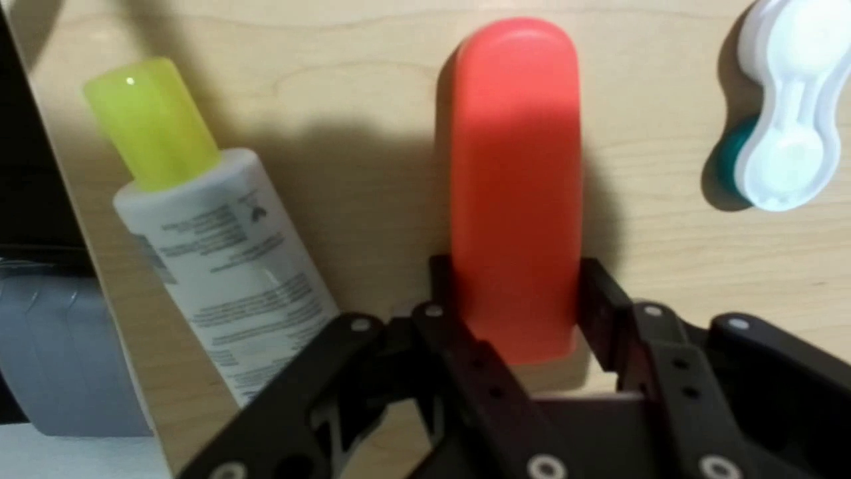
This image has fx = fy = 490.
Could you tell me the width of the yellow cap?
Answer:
2.2 cm
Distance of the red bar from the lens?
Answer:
14.1 cm
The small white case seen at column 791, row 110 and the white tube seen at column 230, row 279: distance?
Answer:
16.8 cm
